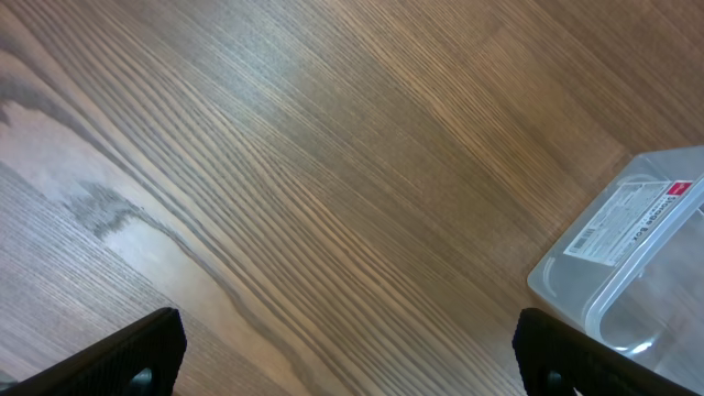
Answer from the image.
The container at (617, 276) has a depth from the camera of 22.7 cm.
The approach-axis offset between the TCP and the label is 16.4 cm.
Centering the tool tip on the container calls for a sideways translation of 17.1 cm right.
